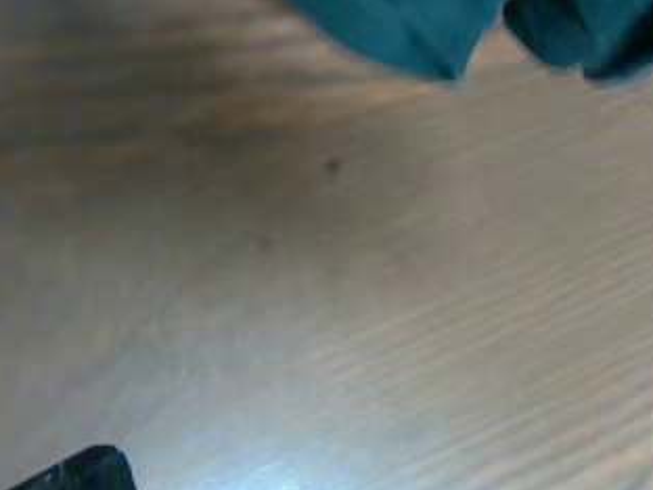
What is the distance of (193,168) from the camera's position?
0.813 ft

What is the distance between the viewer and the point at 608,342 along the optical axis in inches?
10.67

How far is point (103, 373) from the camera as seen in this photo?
0.759 ft

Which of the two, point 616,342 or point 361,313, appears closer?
point 361,313

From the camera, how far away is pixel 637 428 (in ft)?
0.879

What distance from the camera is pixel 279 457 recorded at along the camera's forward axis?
0.238 m

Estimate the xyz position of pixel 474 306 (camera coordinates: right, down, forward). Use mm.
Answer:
(58, 24, 261)

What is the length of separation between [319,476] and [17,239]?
124mm

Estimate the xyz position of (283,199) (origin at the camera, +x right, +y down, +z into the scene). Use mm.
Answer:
(-14, -16, 253)

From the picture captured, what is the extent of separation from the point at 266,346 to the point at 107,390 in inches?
1.99

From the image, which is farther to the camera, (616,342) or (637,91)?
(637,91)

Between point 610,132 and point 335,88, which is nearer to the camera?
point 335,88

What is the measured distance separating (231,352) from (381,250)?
6.5 cm

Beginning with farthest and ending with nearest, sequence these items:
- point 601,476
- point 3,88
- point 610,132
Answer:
point 610,132 > point 601,476 > point 3,88

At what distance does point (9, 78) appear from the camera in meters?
0.241

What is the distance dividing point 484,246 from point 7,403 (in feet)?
0.555

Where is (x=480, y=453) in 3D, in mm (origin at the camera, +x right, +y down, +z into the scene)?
(58, 79, 252)

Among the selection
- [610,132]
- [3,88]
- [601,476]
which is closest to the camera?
[3,88]

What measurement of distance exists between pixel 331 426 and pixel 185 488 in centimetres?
5.0

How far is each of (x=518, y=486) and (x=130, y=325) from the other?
0.152m

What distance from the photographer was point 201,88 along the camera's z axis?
253mm

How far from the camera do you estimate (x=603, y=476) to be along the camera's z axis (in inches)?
10.27

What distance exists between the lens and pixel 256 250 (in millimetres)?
248
